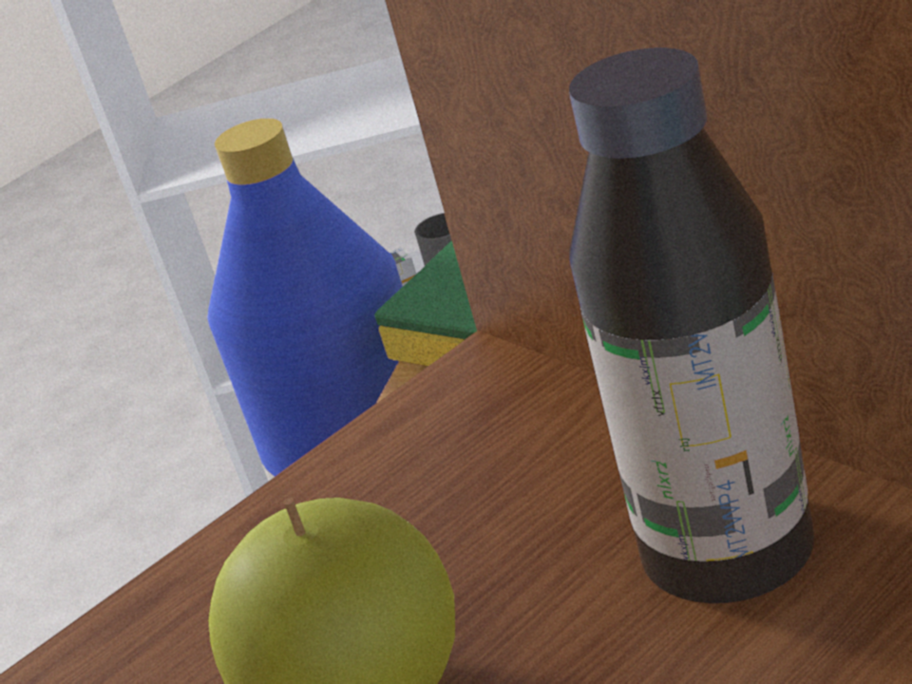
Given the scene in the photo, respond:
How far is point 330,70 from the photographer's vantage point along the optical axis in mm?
3798

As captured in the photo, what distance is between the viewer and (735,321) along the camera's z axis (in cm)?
37.8

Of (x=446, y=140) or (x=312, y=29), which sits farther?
(x=312, y=29)

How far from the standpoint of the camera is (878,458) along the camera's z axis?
44.4 cm

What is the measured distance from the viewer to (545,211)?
1.633 feet

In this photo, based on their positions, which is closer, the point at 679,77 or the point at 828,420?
the point at 679,77

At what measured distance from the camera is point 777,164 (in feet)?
1.35

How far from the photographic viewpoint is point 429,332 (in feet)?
2.16

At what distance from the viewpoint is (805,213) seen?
0.41 metres

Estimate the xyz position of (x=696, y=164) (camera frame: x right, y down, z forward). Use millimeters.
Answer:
(55, -41, 367)

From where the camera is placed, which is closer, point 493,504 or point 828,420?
point 828,420

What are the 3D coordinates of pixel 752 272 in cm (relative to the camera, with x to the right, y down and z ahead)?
(7.0, -1.6, 37.7)

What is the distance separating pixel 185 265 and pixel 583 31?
1.72 m

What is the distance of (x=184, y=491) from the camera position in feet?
8.08

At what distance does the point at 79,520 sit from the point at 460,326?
1.93 meters

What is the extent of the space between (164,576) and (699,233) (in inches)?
8.35

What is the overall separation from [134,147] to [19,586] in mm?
742

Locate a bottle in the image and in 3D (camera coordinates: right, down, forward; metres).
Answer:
(685, 335), at (0.054, -0.001, 0.377)
